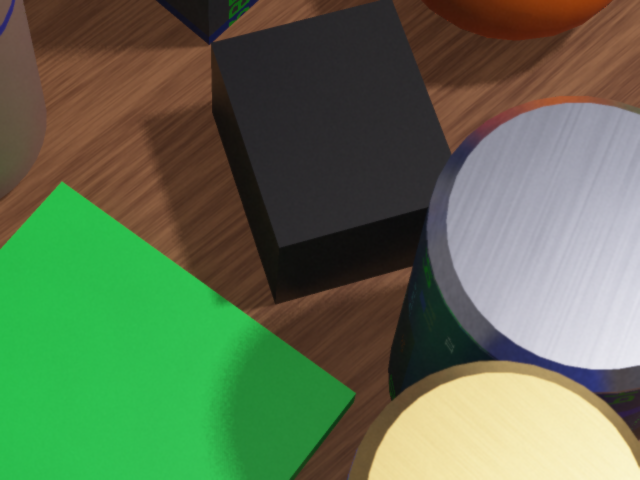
**Question:** Pixel [77, 194] is it farther from camera than pixel [566, 132]? Reply YES or NO.
**Answer:** YES

**Question:** Estimate how far from the lens the block located at [329, 145] is. (in cm) A rough figure will do. Number only.
**Answer:** 46

**Question:** camera to pixel [51, 73] distance pls
(in cm) A rough figure will do. Number only.
**Answer:** 51

**Question:** I'd like to know the distance between pixel [77, 194] and the block located at [329, 145]. (in cm) A rough figure will do. Number only.
**Answer:** 8

**Question:** Compute the depth of pixel [372, 301] in camera coordinates. (in cm) A rough figure will do. Number only.
**Answer:** 49

**Question:** How far is pixel [351, 19] from where the picture was taken (cm)? A rough figure will do. Number only.
**Answer:** 48

**Question:** Pixel [190, 217]: less than 30 centimetres from camera? Reply YES or NO.
**Answer:** NO

